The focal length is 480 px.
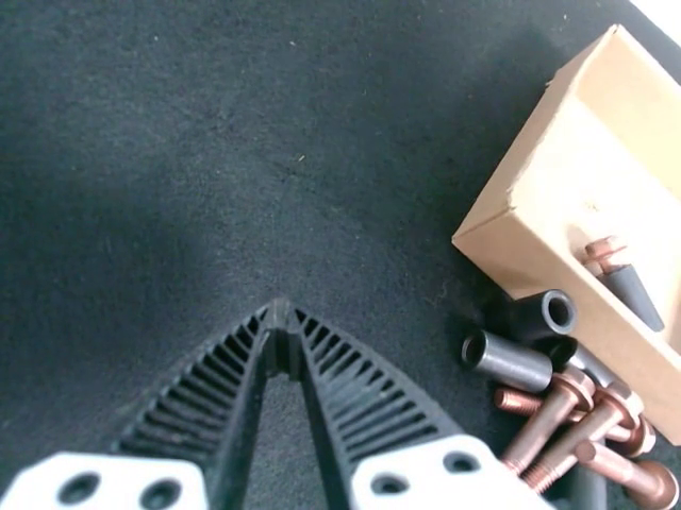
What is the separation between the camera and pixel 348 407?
93 millimetres

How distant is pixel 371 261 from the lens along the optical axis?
20.1 centimetres

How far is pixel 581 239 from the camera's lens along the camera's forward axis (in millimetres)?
258

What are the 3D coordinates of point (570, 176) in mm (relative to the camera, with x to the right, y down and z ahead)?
(131, -43, 276)

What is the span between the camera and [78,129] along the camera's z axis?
0.18m

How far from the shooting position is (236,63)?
219mm

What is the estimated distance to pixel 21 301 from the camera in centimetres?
15.2

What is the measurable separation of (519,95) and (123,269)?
0.23 metres

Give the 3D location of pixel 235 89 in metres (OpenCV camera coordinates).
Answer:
(-0.047, -0.072, 0.212)

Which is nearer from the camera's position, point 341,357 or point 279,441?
point 341,357

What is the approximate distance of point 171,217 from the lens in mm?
178

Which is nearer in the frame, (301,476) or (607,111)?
(301,476)

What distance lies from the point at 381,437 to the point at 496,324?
0.452ft

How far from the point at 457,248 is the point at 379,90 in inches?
3.51

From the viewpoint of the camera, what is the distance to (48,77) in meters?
0.18

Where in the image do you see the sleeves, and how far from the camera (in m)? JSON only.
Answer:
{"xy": [505, 362], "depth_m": 0.188}

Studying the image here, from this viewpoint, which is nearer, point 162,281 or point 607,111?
point 162,281

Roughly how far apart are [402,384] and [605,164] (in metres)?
0.26
